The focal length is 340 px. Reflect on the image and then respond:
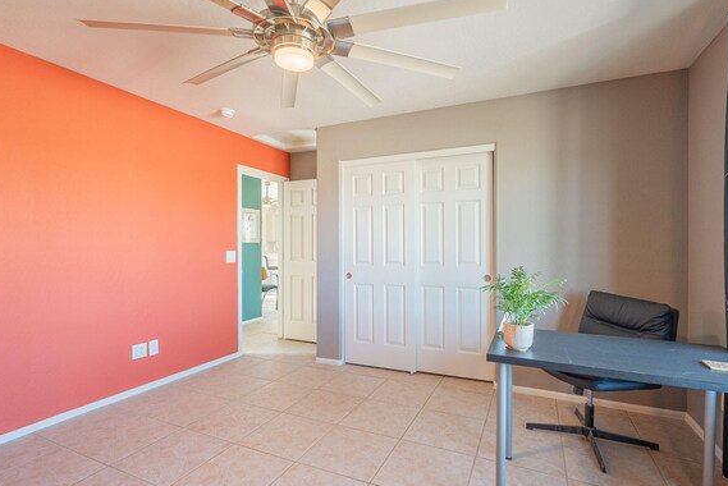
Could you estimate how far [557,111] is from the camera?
108 inches

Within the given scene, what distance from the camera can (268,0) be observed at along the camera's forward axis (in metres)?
1.28

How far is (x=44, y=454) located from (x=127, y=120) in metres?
2.43

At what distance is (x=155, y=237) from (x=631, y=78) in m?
4.10

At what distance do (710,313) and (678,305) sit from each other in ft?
1.08

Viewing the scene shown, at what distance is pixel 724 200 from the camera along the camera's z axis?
172 cm

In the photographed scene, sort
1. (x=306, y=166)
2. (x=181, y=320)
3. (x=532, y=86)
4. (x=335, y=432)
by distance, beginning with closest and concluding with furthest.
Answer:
(x=335, y=432) → (x=532, y=86) → (x=181, y=320) → (x=306, y=166)

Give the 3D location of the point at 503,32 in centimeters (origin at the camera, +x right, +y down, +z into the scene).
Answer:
(83, -125, 203)

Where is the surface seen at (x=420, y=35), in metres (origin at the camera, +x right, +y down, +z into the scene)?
(0.34, -1.25, 2.08)

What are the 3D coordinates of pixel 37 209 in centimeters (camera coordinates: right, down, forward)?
(-222, -23, 241)

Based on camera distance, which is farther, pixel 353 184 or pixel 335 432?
pixel 353 184

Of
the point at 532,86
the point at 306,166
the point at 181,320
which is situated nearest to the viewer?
the point at 532,86

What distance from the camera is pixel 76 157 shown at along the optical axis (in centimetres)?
262

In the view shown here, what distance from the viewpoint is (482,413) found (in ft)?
8.22

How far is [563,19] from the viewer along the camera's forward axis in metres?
1.92

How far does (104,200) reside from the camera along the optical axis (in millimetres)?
2774

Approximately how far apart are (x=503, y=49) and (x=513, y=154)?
3.00 feet

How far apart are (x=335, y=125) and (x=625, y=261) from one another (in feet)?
9.40

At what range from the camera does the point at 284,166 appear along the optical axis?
4654 mm

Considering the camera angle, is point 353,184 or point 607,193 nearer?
point 607,193

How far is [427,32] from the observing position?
6.73 feet

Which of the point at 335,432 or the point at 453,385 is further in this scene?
the point at 453,385

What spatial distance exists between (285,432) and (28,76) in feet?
9.63
